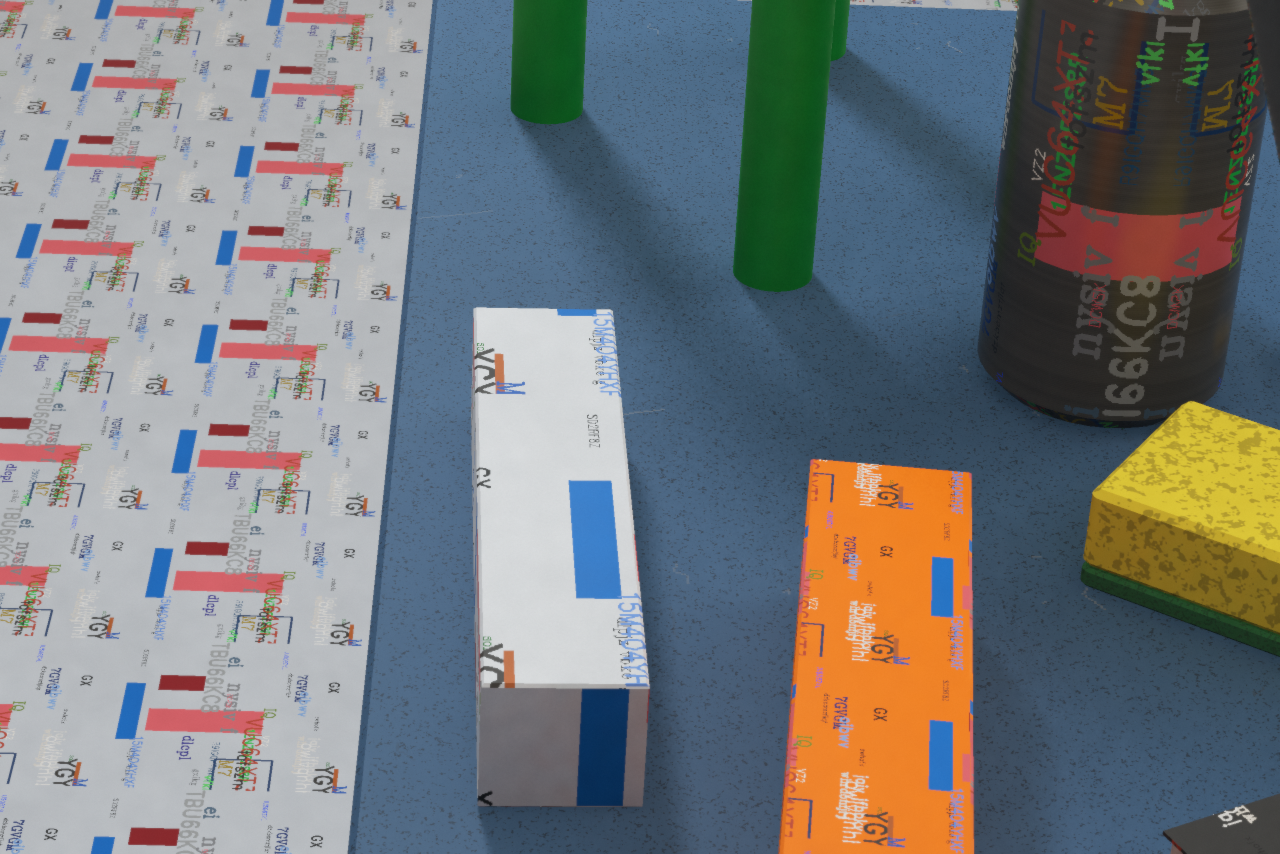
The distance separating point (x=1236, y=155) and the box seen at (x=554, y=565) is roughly 24.2 centimeters.
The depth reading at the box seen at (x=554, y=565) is 78.4 centimeters.
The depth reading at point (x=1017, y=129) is 89.9 centimeters.
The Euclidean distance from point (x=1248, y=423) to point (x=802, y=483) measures 12.5 centimeters.
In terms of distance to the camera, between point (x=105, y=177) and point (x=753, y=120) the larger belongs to point (x=105, y=177).
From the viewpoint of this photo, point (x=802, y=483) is 89.2 centimeters away.
